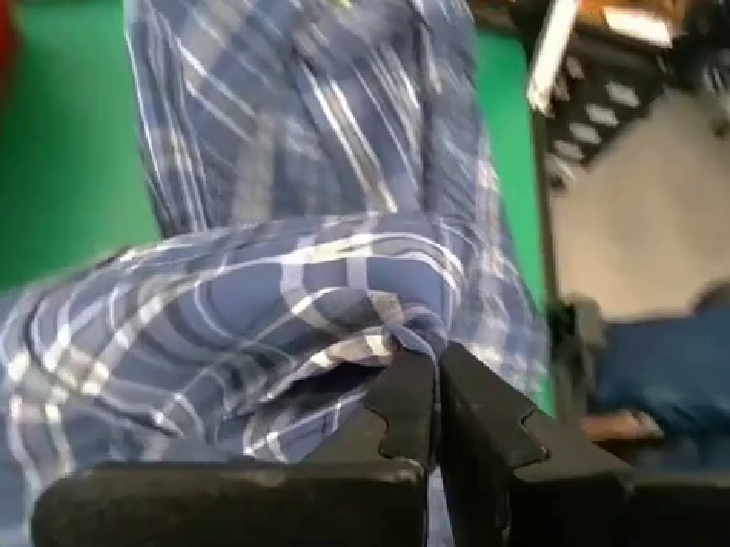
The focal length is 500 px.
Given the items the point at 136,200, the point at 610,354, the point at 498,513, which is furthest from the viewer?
the point at 610,354

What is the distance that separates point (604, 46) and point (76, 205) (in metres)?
0.702

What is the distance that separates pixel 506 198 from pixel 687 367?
1.387 feet

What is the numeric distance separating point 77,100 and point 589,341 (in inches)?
20.81

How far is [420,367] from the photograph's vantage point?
0.294ft

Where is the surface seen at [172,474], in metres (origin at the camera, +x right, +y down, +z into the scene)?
(-0.014, 0.014, 0.035)

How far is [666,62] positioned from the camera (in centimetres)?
71.7

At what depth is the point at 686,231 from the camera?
1.770 meters

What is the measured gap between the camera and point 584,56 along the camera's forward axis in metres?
0.695

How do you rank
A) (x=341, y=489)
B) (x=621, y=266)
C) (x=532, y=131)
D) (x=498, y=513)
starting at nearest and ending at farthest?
(x=341, y=489)
(x=498, y=513)
(x=532, y=131)
(x=621, y=266)

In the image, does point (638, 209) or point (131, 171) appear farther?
point (638, 209)

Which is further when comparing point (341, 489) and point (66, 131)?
point (66, 131)

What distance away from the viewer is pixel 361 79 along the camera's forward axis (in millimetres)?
446

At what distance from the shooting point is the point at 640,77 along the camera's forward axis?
27.80 inches

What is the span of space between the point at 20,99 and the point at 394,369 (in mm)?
525

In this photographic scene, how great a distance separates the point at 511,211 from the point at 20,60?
513 mm

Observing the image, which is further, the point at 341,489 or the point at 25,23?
the point at 25,23

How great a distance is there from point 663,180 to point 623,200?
0.786 ft

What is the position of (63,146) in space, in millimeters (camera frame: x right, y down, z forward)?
(-274, -115, 453)

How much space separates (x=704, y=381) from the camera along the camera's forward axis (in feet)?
2.327

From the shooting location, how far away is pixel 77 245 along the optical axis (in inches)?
16.54

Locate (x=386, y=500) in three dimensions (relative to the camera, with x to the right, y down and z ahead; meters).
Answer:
(0.001, 0.016, 0.034)

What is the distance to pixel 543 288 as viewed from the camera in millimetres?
517
